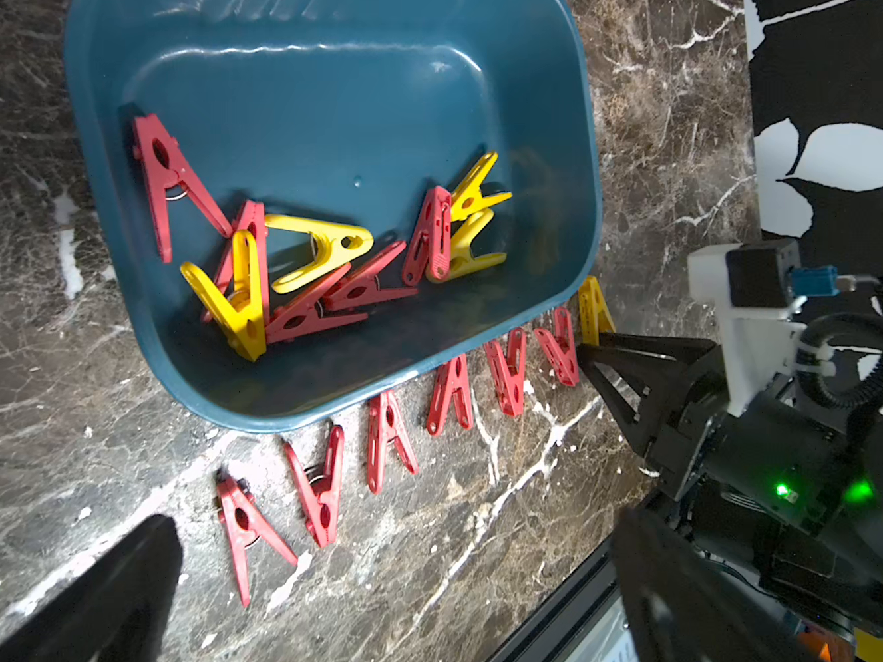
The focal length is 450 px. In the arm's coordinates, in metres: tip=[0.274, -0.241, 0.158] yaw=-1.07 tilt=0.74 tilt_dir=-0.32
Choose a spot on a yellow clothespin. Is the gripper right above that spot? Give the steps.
Yellow clothespin: pixel (591, 312)
Going straight down, the gripper lands at: (276, 435)
Offset right in the picture ≈ 0.272 m
Offset up in the picture ≈ 0.026 m
Picture right, in the arm's axes = (cos(yaw), sin(yaw)) = (cos(-1.07), sin(-1.07)) = (0.480, -0.877)
Picture up, in the arm's axes = (-sin(yaw), cos(yaw)) = (0.877, 0.480)
Move = offset right × picture right + offset up × picture up = 0.272 × (0.480, -0.877) + 0.026 × (0.877, 0.480) = (0.153, -0.226) m
Goal = tip + move = (0.274, -0.241) + (0.153, -0.226) = (0.427, -0.467) m
Distance to move = √(0.153² + (-0.226)²) = 0.273 m
Lined up (within 0.02 m)? 0.273 ≥ 0.02, so no
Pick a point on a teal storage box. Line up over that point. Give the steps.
Teal storage box: pixel (317, 98)
Going straight down, the gripper lands at: (276, 435)
Offset right in the picture ≈ 0.044 m
Offset up in the picture ≈ 0.138 m
Picture right, in the arm's axes = (cos(yaw), sin(yaw)) = (cos(-1.07), sin(-1.07)) = (0.480, -0.877)
Picture up, in the arm's axes = (-sin(yaw), cos(yaw)) = (0.877, 0.480)
Move = offset right × picture right + offset up × picture up = 0.044 × (0.480, -0.877) + 0.138 × (0.877, 0.480) = (0.142, 0.028) m
Goal = tip + move = (0.274, -0.241) + (0.142, 0.028) = (0.416, -0.213) m
Distance to move = √(0.142² + 0.028²) = 0.145 m
Lined up to begin with (within 0.02 m)? 0.145 ≥ 0.02, so no
